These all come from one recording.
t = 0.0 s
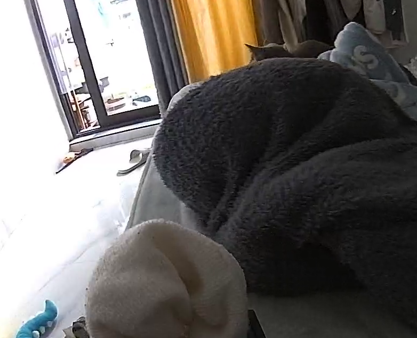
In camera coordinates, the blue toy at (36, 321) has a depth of 760 millimeters.
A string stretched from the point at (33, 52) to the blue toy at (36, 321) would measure 1738 millimeters.
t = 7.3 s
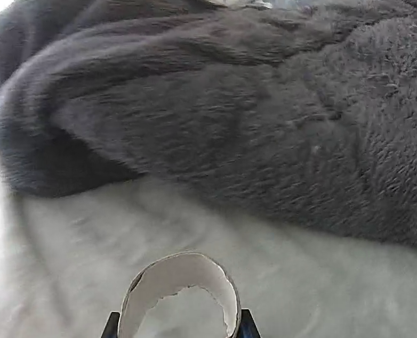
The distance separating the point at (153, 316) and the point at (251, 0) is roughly 555 millimeters.
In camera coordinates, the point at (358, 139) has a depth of 174 millimeters.
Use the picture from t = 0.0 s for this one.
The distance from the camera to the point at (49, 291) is 926 millimeters.
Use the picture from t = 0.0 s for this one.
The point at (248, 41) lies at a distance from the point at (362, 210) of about 1736 millimeters.
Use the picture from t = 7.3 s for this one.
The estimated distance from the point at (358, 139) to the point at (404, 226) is 59 millimeters.
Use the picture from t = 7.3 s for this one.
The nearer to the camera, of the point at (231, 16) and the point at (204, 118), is the point at (204, 118).
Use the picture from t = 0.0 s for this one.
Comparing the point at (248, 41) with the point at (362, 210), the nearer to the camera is the point at (362, 210).
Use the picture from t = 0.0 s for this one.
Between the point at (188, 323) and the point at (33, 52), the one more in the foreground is the point at (188, 323).
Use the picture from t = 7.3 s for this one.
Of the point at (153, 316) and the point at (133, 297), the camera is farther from the point at (153, 316).
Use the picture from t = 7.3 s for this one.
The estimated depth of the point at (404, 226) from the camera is 169 millimeters.
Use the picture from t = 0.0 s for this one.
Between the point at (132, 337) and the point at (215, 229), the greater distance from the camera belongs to the point at (215, 229).
